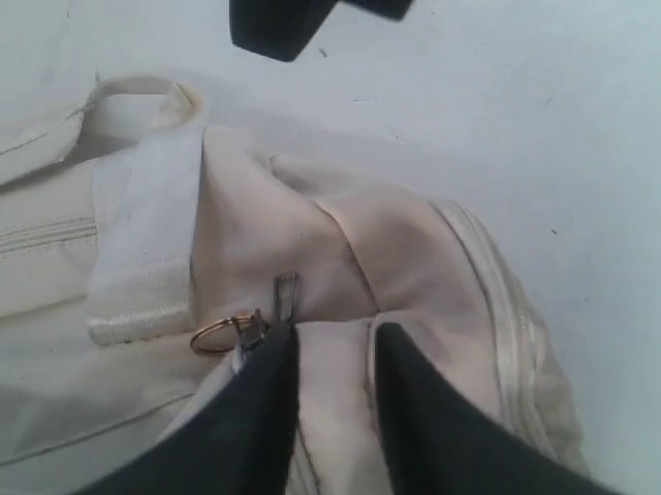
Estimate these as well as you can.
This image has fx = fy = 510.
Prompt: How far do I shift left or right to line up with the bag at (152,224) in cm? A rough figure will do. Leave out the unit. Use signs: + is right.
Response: -9

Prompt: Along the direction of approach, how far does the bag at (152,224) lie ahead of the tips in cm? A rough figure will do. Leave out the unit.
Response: 12

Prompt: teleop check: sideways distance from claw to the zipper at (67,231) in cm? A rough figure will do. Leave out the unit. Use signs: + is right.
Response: -14

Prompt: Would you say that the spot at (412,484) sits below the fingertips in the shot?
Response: yes

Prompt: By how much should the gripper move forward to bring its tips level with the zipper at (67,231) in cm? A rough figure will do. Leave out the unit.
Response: 15

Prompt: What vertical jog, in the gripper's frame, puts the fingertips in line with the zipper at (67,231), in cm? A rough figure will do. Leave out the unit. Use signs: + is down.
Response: 3

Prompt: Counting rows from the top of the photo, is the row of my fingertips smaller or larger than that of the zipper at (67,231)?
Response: larger

